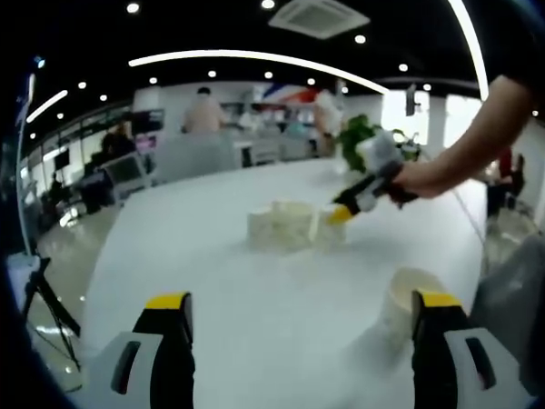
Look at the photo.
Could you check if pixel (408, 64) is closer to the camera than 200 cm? nope
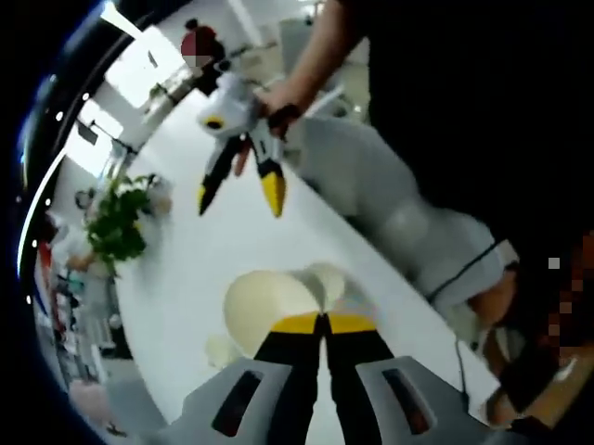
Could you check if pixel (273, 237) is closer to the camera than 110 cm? yep
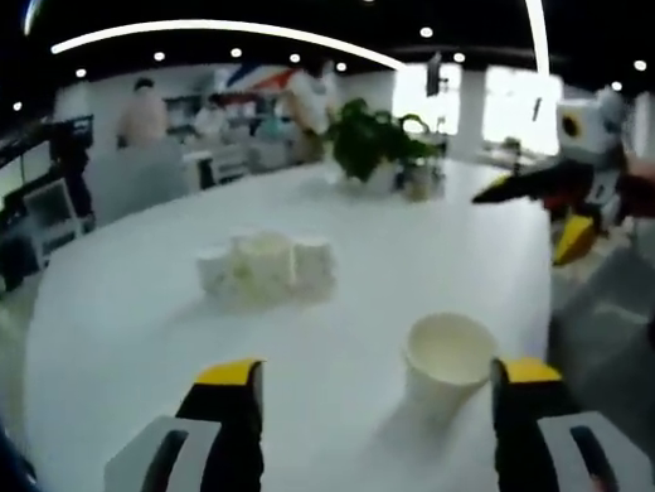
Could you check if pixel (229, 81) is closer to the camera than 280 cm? nope
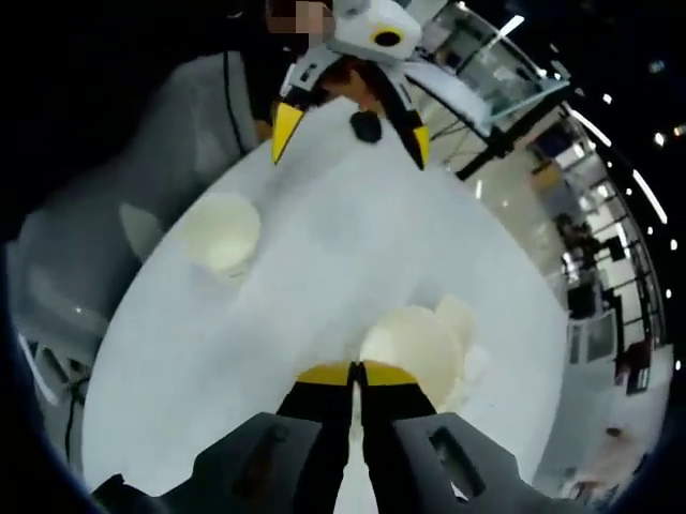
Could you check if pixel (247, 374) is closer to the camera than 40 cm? yep
